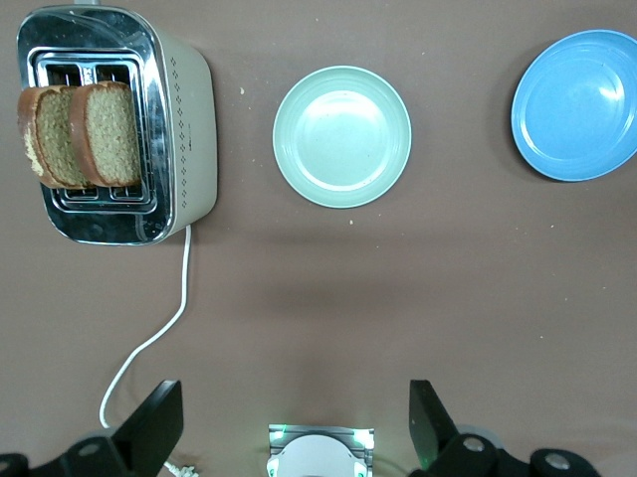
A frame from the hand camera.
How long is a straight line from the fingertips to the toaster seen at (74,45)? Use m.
Around 0.416 m

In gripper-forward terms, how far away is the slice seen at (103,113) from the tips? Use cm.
Around 23.5 cm

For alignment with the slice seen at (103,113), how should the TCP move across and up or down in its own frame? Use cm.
20.9 cm left, 17.2 cm up

